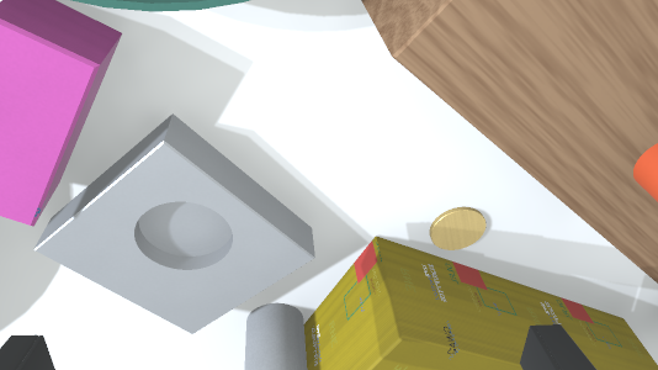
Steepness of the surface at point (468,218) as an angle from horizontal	0°
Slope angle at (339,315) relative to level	90°
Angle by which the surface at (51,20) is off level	90°
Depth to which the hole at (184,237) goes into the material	0.6 centimetres
